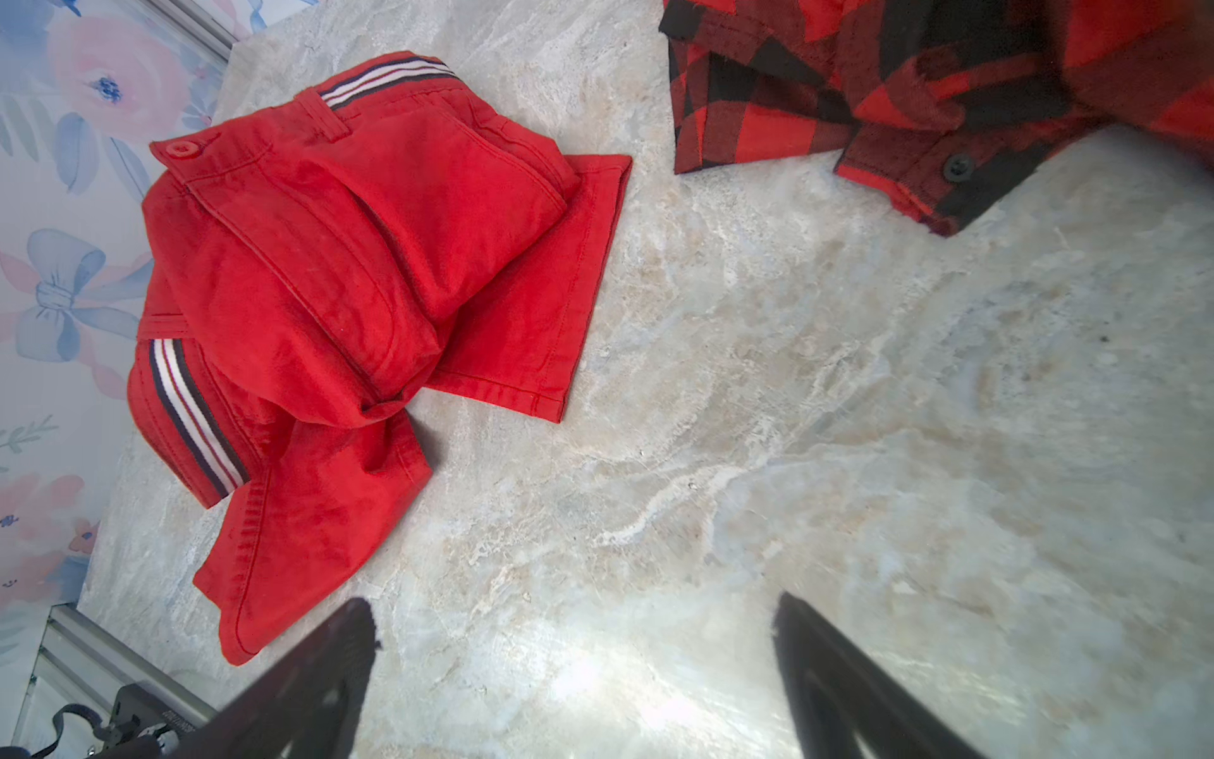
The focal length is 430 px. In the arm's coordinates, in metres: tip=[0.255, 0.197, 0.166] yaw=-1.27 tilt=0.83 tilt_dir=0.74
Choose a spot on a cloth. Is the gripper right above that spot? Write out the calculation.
Cloth: at (381, 238)
Where the gripper would land: (694, 549)
Offset right in the image ≈ -0.152 m
Offset up in the image ≈ 0.163 m
Image right, in the arm's axes = (cos(yaw), sin(yaw)) = (cos(-1.27), sin(-1.27)) = (0.296, -0.955)
Image up, in the arm's axes = (-sin(yaw), cos(yaw)) = (0.955, 0.296)
Move = offset right · image right + offset up · image up = -0.152 · (0.296, -0.955) + 0.163 · (0.955, 0.296) = (0.111, 0.193) m
Goal = tip + move = (0.255, 0.197) + (0.111, 0.193) = (0.366, 0.390) m
Distance to move = √(0.111² + 0.193²) = 0.223 m
Lined up (within 0.02 m)? 0.223 ≥ 0.02, so no
